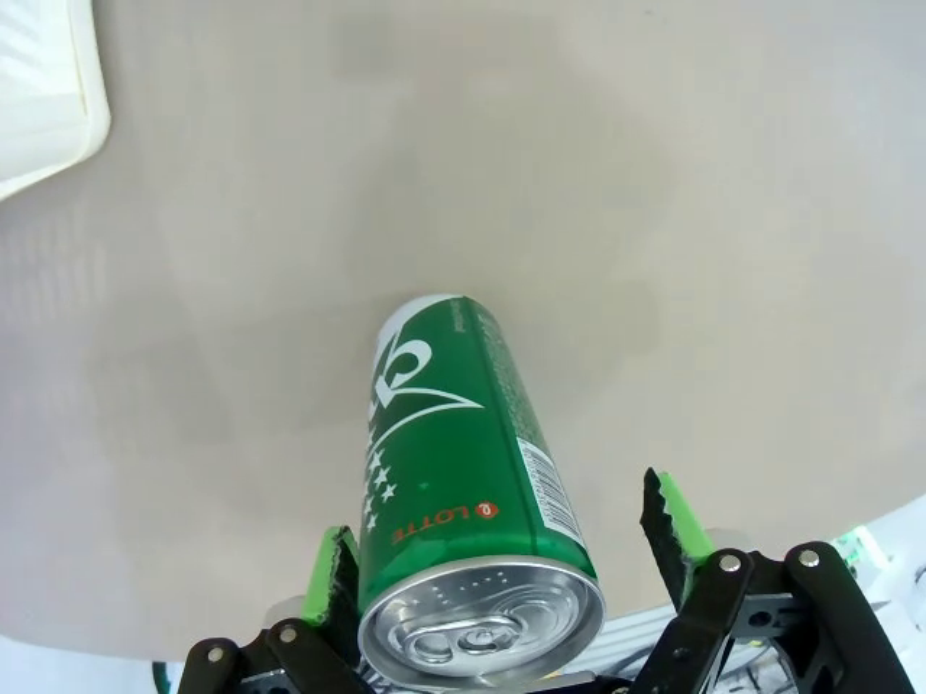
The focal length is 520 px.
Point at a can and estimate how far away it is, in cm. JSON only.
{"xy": [481, 593], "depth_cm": 8.5}
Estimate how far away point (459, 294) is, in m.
0.201
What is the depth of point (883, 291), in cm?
22.1
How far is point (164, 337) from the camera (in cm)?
19.8
